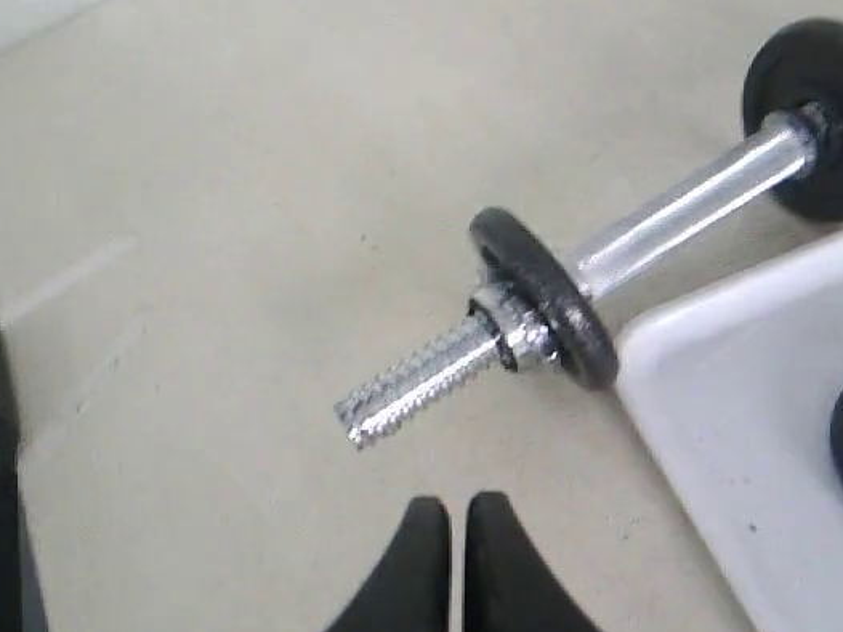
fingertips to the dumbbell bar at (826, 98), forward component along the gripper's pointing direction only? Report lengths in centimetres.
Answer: 26.5 centimetres
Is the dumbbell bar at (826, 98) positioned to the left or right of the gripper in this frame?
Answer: right
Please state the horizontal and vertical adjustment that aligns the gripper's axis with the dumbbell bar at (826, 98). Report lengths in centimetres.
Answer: right by 16.6 centimetres; up by 4.8 centimetres
